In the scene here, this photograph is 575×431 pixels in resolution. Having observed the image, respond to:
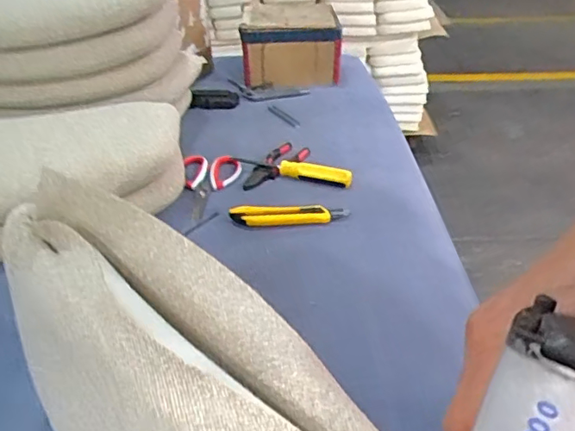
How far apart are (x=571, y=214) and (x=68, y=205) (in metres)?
2.107

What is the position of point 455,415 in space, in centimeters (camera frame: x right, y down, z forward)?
(7.4, 8.8, 24.5)

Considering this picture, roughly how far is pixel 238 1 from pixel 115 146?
1.814 m

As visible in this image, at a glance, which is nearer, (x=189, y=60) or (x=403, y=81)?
(x=189, y=60)

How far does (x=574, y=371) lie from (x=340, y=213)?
62.6 cm

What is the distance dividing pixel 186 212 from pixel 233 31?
1.834 m

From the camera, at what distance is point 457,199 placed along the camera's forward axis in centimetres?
225.2

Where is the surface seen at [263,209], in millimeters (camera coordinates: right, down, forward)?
(-35, -8, 797)

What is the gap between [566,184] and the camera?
231.1cm

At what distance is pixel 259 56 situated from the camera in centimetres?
119.7

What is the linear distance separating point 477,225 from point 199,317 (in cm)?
190.8

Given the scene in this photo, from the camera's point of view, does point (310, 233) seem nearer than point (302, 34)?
Yes

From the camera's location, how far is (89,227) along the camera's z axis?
39.3 centimetres

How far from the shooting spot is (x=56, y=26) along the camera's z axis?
851 millimetres

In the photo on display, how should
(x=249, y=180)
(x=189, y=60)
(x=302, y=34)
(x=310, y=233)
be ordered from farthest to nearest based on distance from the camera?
(x=302, y=34) > (x=189, y=60) > (x=249, y=180) > (x=310, y=233)

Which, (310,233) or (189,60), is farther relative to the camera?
(189,60)

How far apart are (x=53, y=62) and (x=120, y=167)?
270 mm

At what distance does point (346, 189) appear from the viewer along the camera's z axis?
0.869 metres

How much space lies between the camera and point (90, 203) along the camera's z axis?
38.7 cm

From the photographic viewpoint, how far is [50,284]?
0.355m

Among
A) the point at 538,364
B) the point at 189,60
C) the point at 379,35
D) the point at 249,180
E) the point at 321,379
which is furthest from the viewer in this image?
the point at 379,35

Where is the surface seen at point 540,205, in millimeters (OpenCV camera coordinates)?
(986, -39, 2167)

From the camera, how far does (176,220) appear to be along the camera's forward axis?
2.559ft
